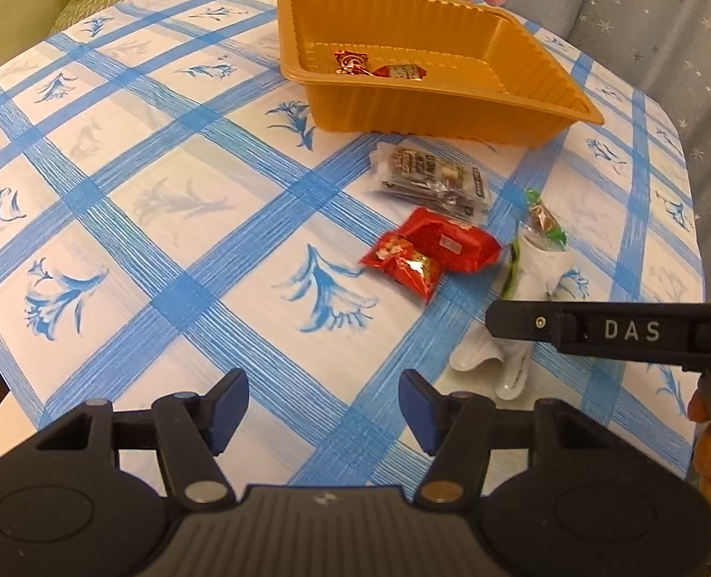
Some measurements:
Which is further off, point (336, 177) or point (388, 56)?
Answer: point (388, 56)
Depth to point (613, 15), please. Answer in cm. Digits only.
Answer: 53.7
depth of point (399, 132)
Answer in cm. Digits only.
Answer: 31.0
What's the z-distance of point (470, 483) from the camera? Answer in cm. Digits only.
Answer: 6.4
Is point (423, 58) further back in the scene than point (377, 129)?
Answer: Yes.
